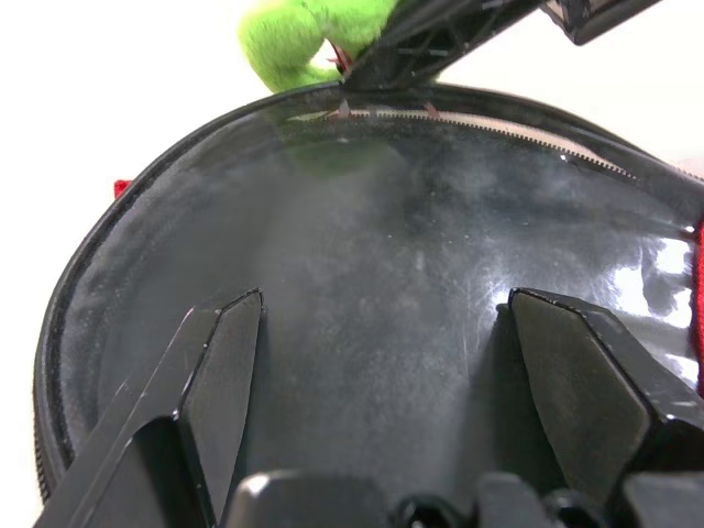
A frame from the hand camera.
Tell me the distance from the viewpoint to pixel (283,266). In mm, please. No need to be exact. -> 118
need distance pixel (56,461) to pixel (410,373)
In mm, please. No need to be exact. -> 74
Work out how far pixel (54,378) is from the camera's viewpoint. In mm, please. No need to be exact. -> 91
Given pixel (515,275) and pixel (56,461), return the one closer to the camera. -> pixel (56,461)
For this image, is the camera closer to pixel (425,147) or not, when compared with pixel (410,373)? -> No.
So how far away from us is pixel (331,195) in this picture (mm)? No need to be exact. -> 135
